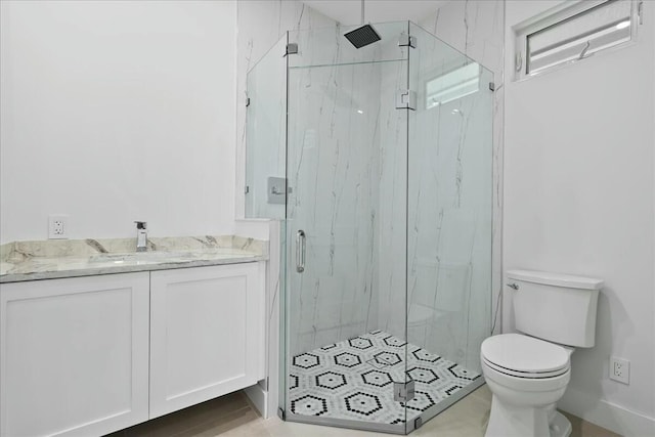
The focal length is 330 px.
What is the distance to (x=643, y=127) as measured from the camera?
158 cm

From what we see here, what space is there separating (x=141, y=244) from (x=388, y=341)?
62.7 inches

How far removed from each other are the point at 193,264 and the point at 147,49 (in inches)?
51.3

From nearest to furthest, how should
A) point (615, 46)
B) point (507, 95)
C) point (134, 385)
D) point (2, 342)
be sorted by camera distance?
point (2, 342), point (134, 385), point (615, 46), point (507, 95)

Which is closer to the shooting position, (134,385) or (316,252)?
(134,385)

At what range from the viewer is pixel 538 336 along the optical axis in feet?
5.83

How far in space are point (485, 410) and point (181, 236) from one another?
6.59ft

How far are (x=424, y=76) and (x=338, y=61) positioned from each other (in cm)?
51

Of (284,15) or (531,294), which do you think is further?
(284,15)

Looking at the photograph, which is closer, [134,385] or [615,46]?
[134,385]

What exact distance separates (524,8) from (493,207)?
1245mm

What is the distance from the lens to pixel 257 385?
1848mm

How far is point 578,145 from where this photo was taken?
1805 millimetres

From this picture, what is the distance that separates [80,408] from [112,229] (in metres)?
0.87

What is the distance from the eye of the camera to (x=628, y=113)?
1.63m

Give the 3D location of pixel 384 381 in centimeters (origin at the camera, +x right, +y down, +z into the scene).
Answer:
(33, 96, 195)

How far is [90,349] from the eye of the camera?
132 cm

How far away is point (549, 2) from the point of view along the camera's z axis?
1.94 m

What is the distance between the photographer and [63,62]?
65.5 inches

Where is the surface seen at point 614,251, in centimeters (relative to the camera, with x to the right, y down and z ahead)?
(145, 17, 167)

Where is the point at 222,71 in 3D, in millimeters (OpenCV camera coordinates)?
(-689, -967, 2170)

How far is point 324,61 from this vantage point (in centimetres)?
194

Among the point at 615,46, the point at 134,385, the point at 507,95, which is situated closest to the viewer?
the point at 134,385
